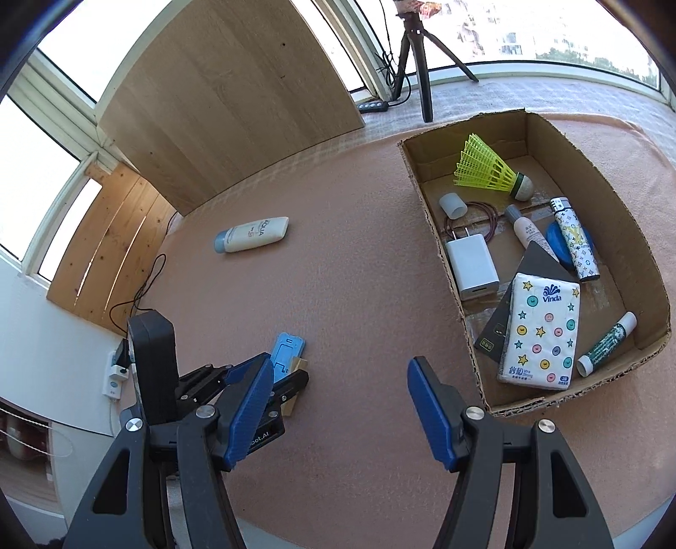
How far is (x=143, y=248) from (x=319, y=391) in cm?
68.0

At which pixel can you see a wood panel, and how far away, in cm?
(227, 97), 34.7 cm

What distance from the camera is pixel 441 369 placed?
7.49 inches

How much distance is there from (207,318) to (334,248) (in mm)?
225

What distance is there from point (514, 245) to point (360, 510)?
267mm

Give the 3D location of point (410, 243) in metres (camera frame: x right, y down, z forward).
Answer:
(0.071, -0.050, 0.252)

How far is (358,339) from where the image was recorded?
0.236m

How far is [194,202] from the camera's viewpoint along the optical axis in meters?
0.580

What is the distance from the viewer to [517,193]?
0.618 ft

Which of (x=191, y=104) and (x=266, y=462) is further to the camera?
(x=191, y=104)

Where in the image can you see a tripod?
[418, 72]

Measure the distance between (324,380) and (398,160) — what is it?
28.6 cm

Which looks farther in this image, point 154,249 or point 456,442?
point 154,249

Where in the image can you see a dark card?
(538, 262)

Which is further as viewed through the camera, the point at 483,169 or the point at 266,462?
the point at 266,462

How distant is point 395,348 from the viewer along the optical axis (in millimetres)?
216

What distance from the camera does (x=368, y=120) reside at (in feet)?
1.308

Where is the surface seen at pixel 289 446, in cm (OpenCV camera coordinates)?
(-4.9, 14.9, 21.9)

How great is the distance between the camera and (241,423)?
0.246ft

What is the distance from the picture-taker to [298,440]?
219 millimetres
